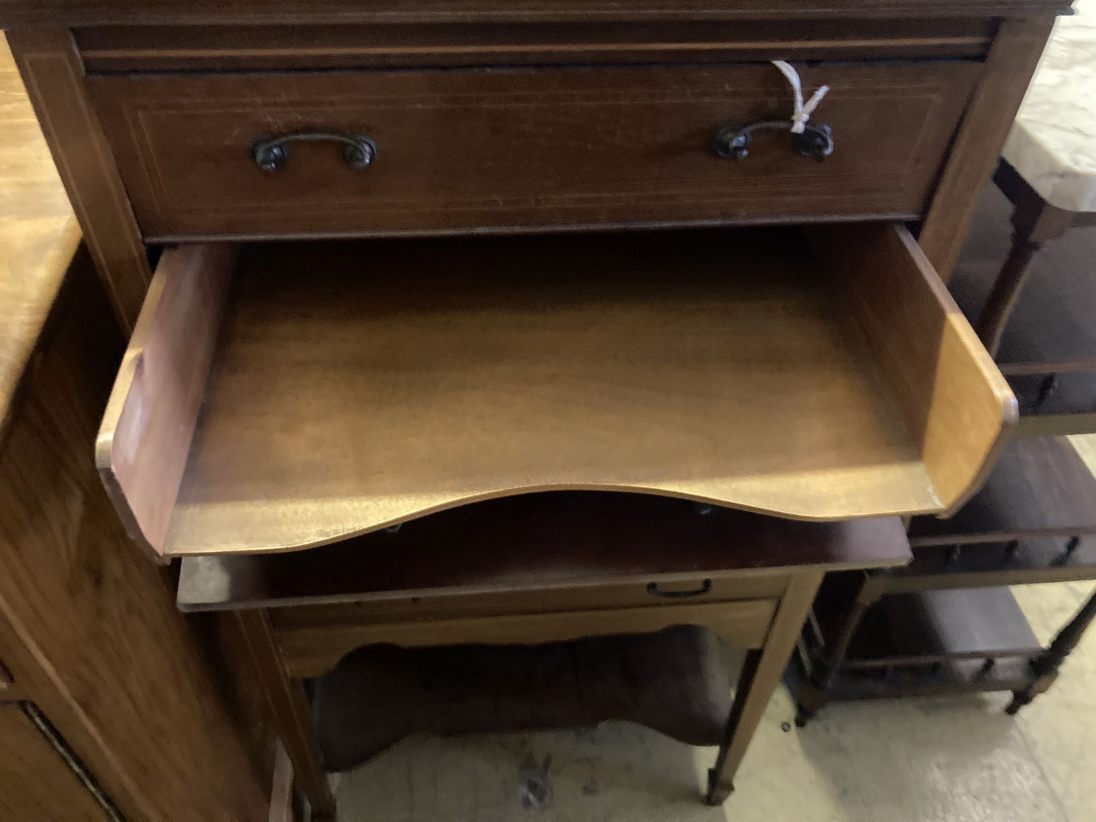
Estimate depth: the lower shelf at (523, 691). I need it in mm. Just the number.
1096
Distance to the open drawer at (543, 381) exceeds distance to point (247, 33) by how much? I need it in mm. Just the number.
140
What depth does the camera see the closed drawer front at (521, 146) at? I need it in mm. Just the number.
672
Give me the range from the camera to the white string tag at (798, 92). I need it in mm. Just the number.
657
